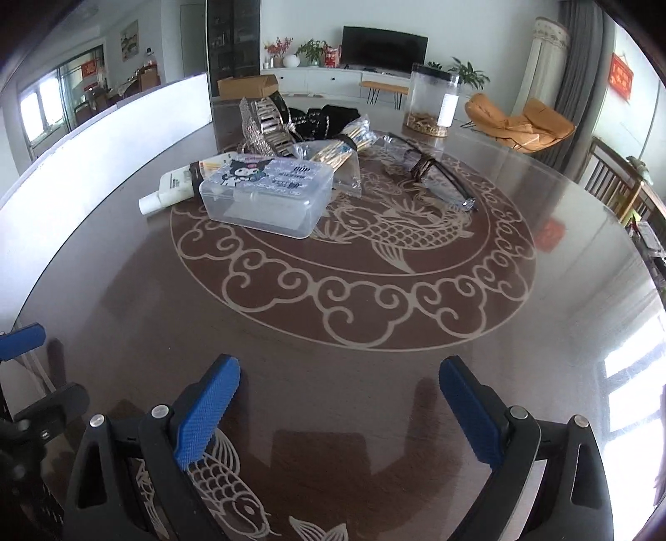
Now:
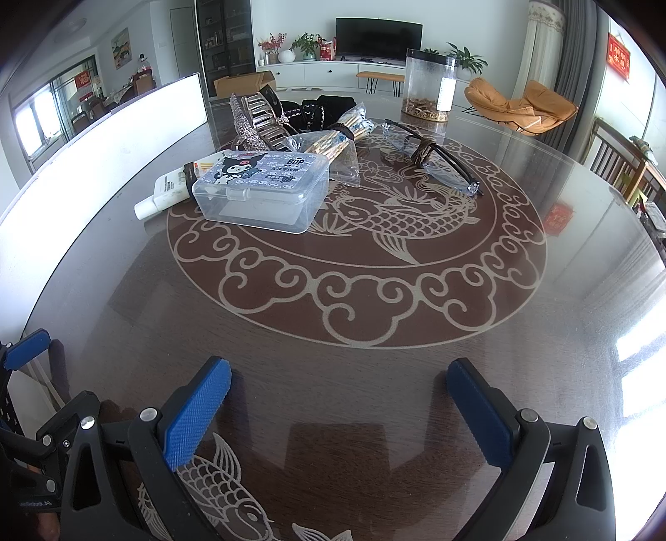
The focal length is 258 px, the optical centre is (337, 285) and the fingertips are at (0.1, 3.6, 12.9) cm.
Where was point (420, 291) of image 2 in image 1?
[415, 299]
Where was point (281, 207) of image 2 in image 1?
[286, 212]
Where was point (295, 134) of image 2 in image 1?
[301, 141]
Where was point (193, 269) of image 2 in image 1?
[196, 266]
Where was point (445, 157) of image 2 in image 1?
[443, 172]
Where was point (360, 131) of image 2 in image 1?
[363, 142]
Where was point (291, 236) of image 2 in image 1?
[293, 241]
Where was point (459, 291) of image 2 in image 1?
[451, 300]
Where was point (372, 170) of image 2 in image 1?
[372, 181]
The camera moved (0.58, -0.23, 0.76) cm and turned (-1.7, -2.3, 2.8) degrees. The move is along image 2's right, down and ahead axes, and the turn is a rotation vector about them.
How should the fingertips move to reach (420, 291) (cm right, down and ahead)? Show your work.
Same point in image 1: (415, 299)
Lens distortion: small
Without the rotation = (415, 299) rotated by (1.7, 2.3, -2.8) degrees = (427, 287)
Parallax in x = 427 - 420 = 7 px, too small to triangulate
Depth by eye ≈ 14.2 cm
Right of the camera ≈ 4.8 cm
Down from the camera ≈ 0.3 cm
From the fingertips = (right, down, depth) - fingertips = (4.8, 0.3, 14.2) - (0.1, 3.6, 12.9) = (4.7, -3.3, 1.3) cm
Would the fingertips close on that exact spot? no
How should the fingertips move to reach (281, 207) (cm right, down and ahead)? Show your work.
Same point in image 1: (286, 212)
Lens distortion: small
Without the rotation = (286, 212) rotated by (1.7, 2.3, -2.8) degrees = (293, 207)
Parallax in x = 293 - 281 = 12 px
Pixels from centre = 293 - 337 = -44 px
Depth = (focal length · move right - pixels from centre · move ahead) / parallax = (258 · 0.58 - (-44) · 0.76) / 12 = (149.64 - (-33.44)) / 12 = 183.08 / 12 = 15.3 cm
Right of the camera ≈ -3.5 cm
Down from the camera ≈ -4.9 cm
From the fingertips = (right, down, depth) - fingertips = (-3.5, -4.9, 15.3) - (0.1, 3.6, 12.9) = (-3.6, -8.5, 2.4) cm
Would the fingertips close on that exact spot? no
